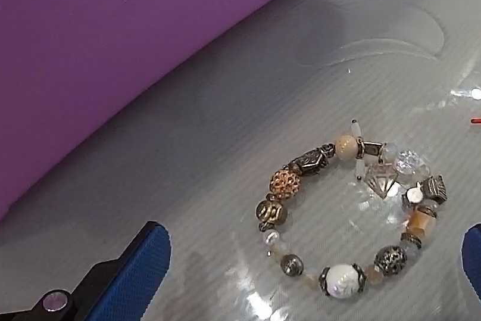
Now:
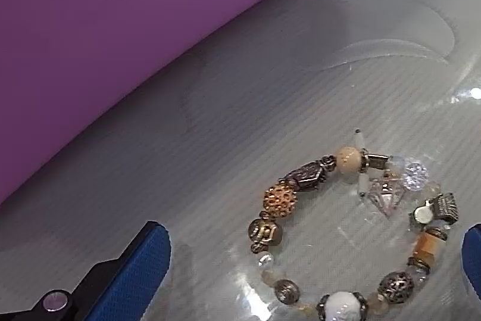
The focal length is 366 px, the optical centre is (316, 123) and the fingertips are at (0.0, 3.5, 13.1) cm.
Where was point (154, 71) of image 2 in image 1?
[168, 70]
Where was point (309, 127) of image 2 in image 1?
[310, 119]
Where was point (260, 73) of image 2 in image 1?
[265, 72]
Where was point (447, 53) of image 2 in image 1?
[437, 50]
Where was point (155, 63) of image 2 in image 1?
[169, 62]
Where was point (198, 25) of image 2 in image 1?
[208, 28]
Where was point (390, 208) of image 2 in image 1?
[384, 190]
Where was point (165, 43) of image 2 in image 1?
[178, 44]
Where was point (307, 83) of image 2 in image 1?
[308, 80]
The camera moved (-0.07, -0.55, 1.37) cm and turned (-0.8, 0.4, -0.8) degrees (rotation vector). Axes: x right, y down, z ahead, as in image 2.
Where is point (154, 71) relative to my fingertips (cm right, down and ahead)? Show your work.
Match in image 1: (168, 70)
Lens distortion: too large to triangulate
Depth by eye ≈ 14.8 cm
Right of the camera ≈ -7.1 cm
Down from the camera ≈ -2.3 cm
From the fingertips = (right, down, depth) - fingertips = (-7.1, -2.3, 14.8) - (0.0, 3.5, 13.1) = (-7.1, -5.8, 1.7) cm
Between the fingers? no
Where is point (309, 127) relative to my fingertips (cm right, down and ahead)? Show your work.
Match in image 1: (310, 119)
Lens distortion: small
Without the rotation = (310, 119) rotated by (0.8, -0.4, 0.8) degrees = (308, 114)
Parallax in y = 114 - 127 = -13 px
Pixels from centre = 114 - 123 = -9 px
Depth = (focal length × move down - pixels from centre × move ahead) / parallax = (366 × (-0.55) - (-9) × 1.37) / (-13) = (-201.3 - (-12.33)) / (-13) = -188.97 / (-13) = 14.5 cm
Right of the camera = (x - centre x) × depth / focal length = (309 - 316) × 14.5 / 366 = -0.3 cm
Down from the camera = (y - centre y) × depth / focal length = (127 - 123) × 14.5 / 366 = 0.2 cm
From the fingertips = (right, down, depth) - fingertips = (-0.3, 0.2, 14.5) - (0.0, 3.5, 13.1) = (-0.3, -3.3, 1.4) cm
Between the fingers? no
